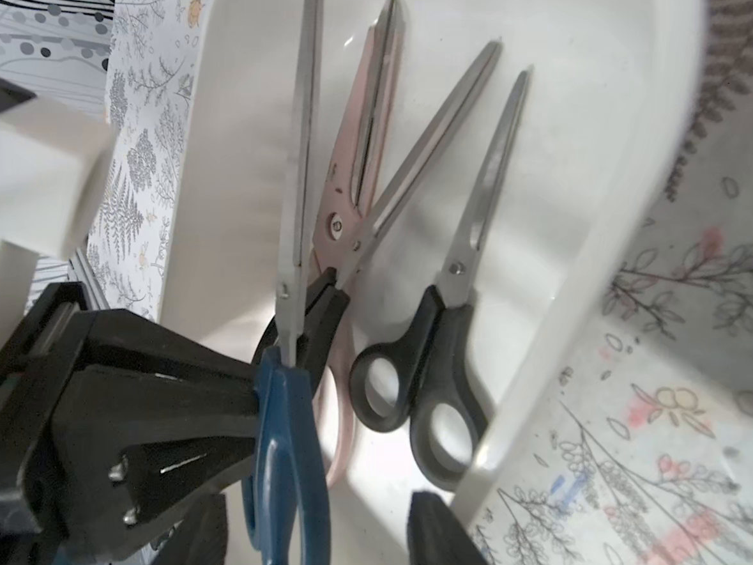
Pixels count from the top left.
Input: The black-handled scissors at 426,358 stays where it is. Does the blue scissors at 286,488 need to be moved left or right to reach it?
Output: Right.
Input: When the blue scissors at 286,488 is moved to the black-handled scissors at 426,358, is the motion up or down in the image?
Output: Up.
